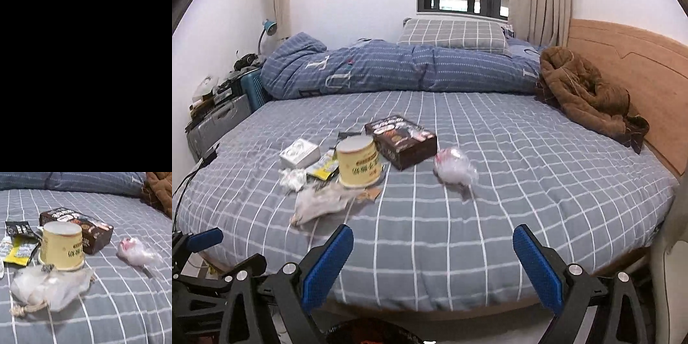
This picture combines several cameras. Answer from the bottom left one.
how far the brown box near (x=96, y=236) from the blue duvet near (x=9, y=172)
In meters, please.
Just about 0.647 meters.
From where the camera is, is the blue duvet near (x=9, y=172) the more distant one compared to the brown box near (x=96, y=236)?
yes
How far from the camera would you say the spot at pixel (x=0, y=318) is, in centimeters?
19.8 centimeters from the camera.
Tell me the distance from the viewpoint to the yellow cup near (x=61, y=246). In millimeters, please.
It's about 288 millimeters away.
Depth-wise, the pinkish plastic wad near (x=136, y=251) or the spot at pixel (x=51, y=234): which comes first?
The spot at pixel (x=51, y=234) sits closer.
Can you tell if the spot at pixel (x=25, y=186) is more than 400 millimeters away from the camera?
yes
